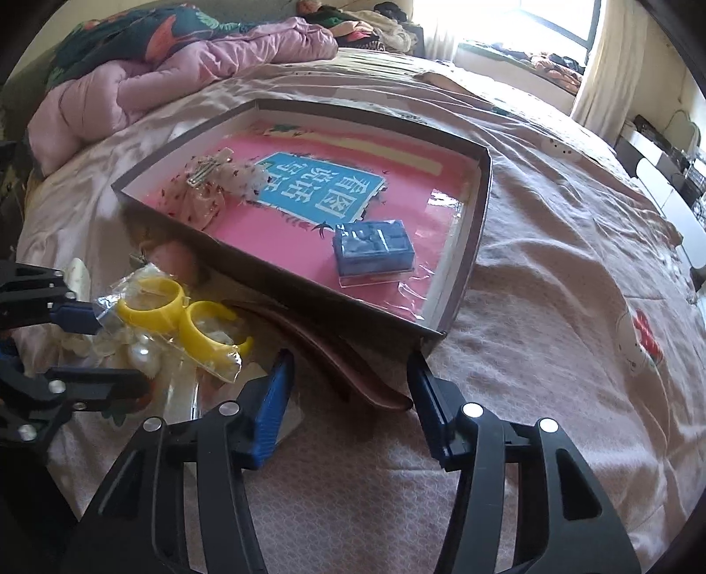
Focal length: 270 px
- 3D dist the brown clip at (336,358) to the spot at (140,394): 9.8 centimetres
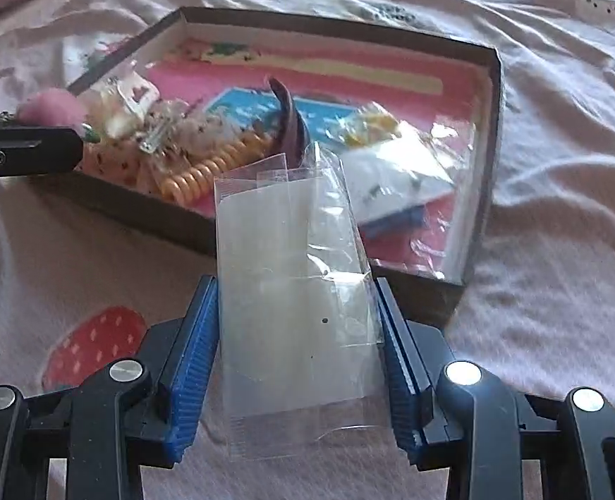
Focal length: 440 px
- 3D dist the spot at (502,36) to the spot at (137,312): 39.9 centimetres
